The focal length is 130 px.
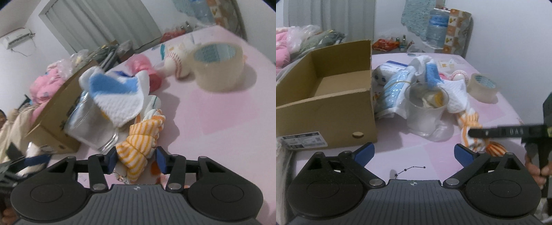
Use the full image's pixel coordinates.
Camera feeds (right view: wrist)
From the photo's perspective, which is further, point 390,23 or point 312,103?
point 390,23

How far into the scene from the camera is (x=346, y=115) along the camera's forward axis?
0.158 m

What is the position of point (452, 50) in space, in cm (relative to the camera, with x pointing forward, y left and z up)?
(101.8, -35.3, 56.7)

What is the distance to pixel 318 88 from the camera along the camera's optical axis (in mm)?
321

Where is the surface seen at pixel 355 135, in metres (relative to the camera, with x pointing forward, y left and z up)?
(0.192, 0.093, -0.035)

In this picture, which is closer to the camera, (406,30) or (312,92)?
(312,92)

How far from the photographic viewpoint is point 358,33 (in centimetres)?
215.7

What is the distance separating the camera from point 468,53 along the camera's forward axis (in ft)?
3.417

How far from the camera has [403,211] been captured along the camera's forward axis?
0.041m

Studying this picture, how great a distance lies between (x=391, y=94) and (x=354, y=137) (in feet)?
0.339

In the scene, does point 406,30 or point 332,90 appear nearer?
point 332,90

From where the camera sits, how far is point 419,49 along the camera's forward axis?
1683mm

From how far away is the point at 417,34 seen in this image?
5.833ft

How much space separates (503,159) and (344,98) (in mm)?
169

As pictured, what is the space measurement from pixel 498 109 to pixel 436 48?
3.294ft

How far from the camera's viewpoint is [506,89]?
0.760 meters

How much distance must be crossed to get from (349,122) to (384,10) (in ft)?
8.812
